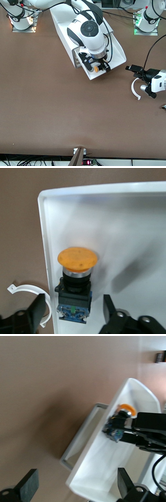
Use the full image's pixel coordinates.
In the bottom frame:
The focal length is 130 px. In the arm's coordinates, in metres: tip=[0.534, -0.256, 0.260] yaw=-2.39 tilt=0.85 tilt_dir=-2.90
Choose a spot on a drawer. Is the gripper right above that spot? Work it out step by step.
Drawer: at (103, 464)
Where the gripper would land: (8, 413)
Error right in the picture ≈ 0.127 m
Error up in the picture ≈ -0.119 m
Picture right, in the arm's axes = (cos(yaw), sin(yaw)) = (cos(-2.39), sin(-2.39)) = (-0.731, -0.683)
Picture up, in the arm's axes = (-sin(yaw), cos(yaw)) = (0.683, -0.731)
Move = error right × picture right + error up × picture up = 0.127 × (-0.731, -0.683) + (-0.119) × (0.683, -0.731) = (-0.174, 0.000) m
Goal = tip + move = (0.534, -0.256) + (-0.174, 0.000) = (0.360, -0.256) m
Length of the move = √((-0.174)² + 0.000²) = 0.174 m
Lined up (within 0.02 m)? 0.174 ≥ 0.02, so no
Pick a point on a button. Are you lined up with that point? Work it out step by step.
Button: at (127, 409)
Where the gripper would land: (8, 413)
Error right in the picture ≈ 0.172 m
Error up in the picture ≈ 0.021 m
Picture right, in the arm's axes = (cos(yaw), sin(yaw)) = (cos(-2.39), sin(-2.39)) = (-0.731, -0.683)
Picture up, in the arm's axes = (-sin(yaw), cos(yaw)) = (0.683, -0.731)
Move = error right × picture right + error up × picture up = 0.172 × (-0.731, -0.683) + 0.021 × (0.683, -0.731) = (-0.111, -0.133) m
Goal = tip + move = (0.534, -0.256) + (-0.111, -0.133) = (0.423, -0.389) m
Length of the move = √((-0.111)² + (-0.133)²) = 0.173 m
Lined up (within 0.02 m)? 0.173 ≥ 0.02, so no
